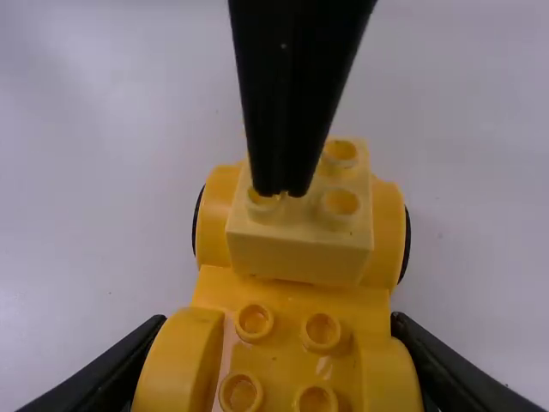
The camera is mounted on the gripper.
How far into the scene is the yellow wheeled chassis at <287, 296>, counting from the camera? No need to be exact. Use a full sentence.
Measured from the camera, the yellow wheeled chassis at <287, 296> is 87 mm away.
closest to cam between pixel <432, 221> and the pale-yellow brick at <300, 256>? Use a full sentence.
Of pixel <432, 221> and the pale-yellow brick at <300, 256>, the lower depth value goes to the pale-yellow brick at <300, 256>.
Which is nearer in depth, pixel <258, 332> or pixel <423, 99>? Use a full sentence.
Between pixel <258, 332> and pixel <423, 99>, the lens is nearest to pixel <258, 332>.
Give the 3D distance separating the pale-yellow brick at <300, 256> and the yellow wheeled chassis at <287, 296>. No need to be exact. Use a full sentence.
From the pale-yellow brick at <300, 256> to the yellow wheeled chassis at <287, 296> it is 17 mm.
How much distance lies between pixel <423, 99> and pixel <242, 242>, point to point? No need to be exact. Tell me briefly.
Straight-line distance, pixel <423, 99> to pixel <242, 242>: 128 mm.
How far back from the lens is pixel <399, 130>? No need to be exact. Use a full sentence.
Relative to the camera, pixel <399, 130> sits at a depth of 146 mm.
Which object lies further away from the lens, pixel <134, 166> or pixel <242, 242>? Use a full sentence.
Out of pixel <134, 166> and pixel <242, 242>, the one further from the camera is pixel <134, 166>.
